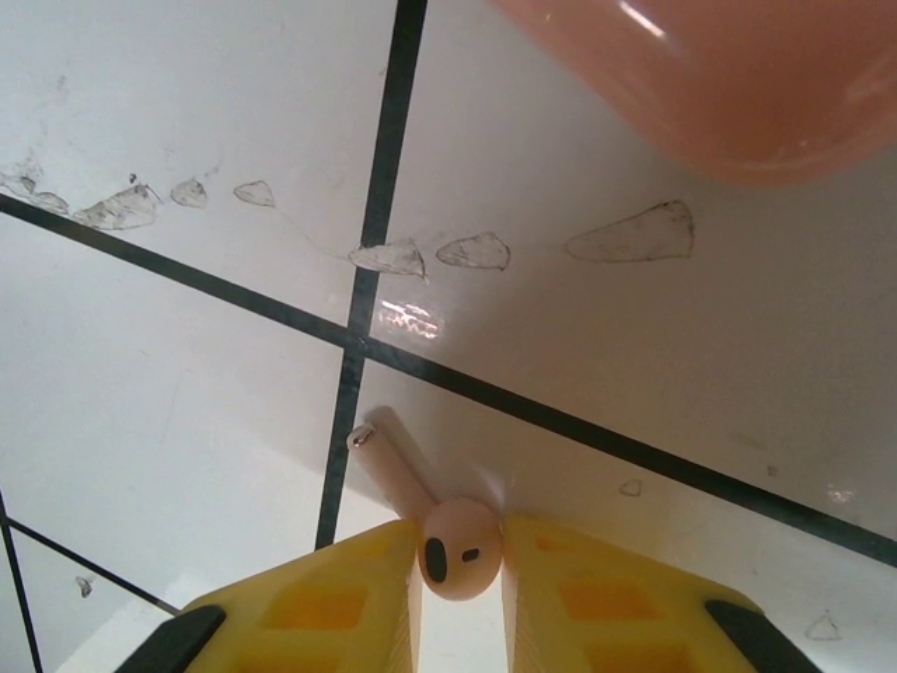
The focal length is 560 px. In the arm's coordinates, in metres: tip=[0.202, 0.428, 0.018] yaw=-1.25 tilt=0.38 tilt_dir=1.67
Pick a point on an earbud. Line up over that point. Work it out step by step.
Earbud: at (460, 550)
Where the gripper would land: (460, 546)
Error right in the image ≈ 0.001 m
Error up in the image ≈ 0.002 m
Image right, in the arm's axes = (cos(yaw), sin(yaw)) = (cos(-1.25), sin(-1.25)) = (0.315, -0.949)
Image up, in the arm's axes = (-sin(yaw), cos(yaw)) = (0.949, 0.315)
Move = error right × image right + error up × image up = 0.001 × (0.315, -0.949) + 0.002 × (0.949, 0.315) = (0.002, 0.000) m
Goal = tip + move = (0.202, 0.428) + (0.002, 0.000) = (0.204, 0.428) m
Length of the move = √(0.002² + 0.000²) = 0.002 m
Already lined up (within 0.02 m)? 0.002 < 0.02, so yes
